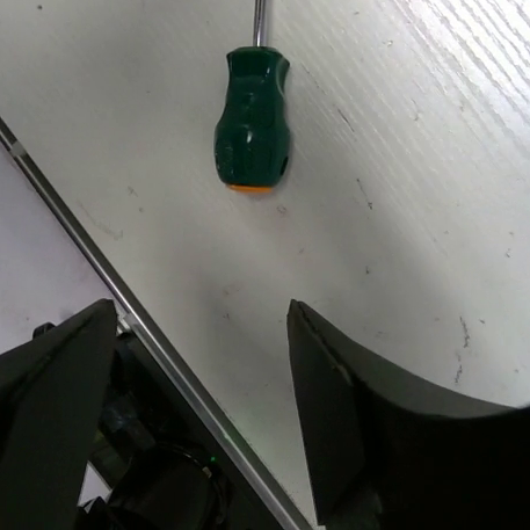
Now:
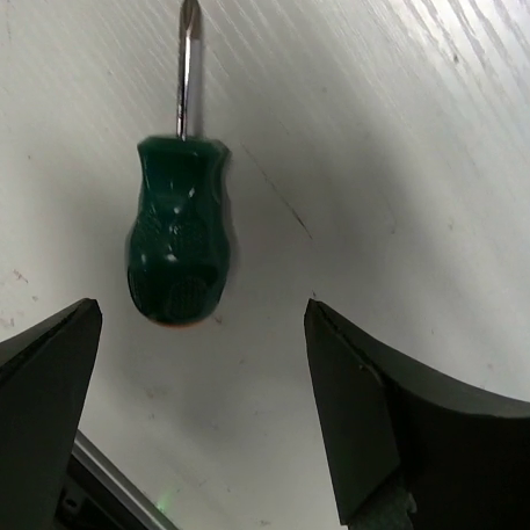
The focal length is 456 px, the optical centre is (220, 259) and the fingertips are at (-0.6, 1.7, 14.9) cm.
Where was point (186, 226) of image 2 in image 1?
[257, 106]
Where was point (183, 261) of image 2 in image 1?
[254, 131]
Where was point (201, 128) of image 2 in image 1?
[270, 44]
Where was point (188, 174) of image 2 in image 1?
[260, 68]
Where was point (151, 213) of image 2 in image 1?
[233, 99]
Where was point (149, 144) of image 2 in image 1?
[234, 51]
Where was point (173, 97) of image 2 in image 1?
[251, 27]
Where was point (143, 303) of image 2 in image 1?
[225, 169]
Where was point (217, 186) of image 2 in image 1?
[281, 84]
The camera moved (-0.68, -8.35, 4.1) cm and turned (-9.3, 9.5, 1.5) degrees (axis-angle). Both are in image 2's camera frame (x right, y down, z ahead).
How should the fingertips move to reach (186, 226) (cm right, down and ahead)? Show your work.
In image 1: (257, 106)
Lens distortion: small
With the camera's turn undone = (257, 106) rotated by (9.3, -9.5, -1.5) degrees = (176, 18)
Parallax in y = 18 - 226 = -208 px
Pixels from centre = 18 - 259 = -241 px
Depth = (focal length · move down - pixels from centre · move ahead) / parallax = (456 · (-8.35) - (-241) · 4.1) / (-208) = (-3807.6 - (-988.1)) / (-208) = -2819.5 / (-208) = 13.6 cm
Right of the camera = (x - centre x) · depth / focal length = (186 - 220) · 13.6 / 456 = -1.0 cm
Down from the camera = (y - centre y) · depth / focal length = (226 - 259) · 13.6 / 456 = -1.0 cm
From the fingertips = (right, down, depth) - fingertips = (-1.0, -1.0, 13.6) - (-0.6, 1.7, 14.9) = (-0.4, -2.7, -1.3) cm
Between the fingers? no
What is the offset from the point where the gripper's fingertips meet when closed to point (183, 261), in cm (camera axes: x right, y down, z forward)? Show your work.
In image 1: (254, 131)
Lens distortion: small
With the camera's turn undone = (254, 131) rotated by (9.3, -9.5, -1.5) degrees = (173, 46)
Parallax in y = 46 - 261 = -215 px
Pixels from centre = 46 - 259 = -213 px
Depth = (focal length · move down - pixels from centre · move ahead) / parallax = (456 · (-8.35) - (-213) · 4.1) / (-215) = (-3807.6 - (-873.3)) / (-215) = -2934.3 / (-215) = 13.6 cm
Right of the camera = (x - centre x) · depth / focal length = (183 - 220) · 13.6 / 456 = -1.1 cm
Down from the camera = (y - centre y) · depth / focal length = (261 - 259) · 13.6 / 456 = 0.1 cm
From the fingertips = (right, down, depth) - fingertips = (-1.1, 0.1, 13.6) - (-0.6, 1.7, 14.9) = (-0.5, -1.6, -1.3) cm
Between the fingers? no
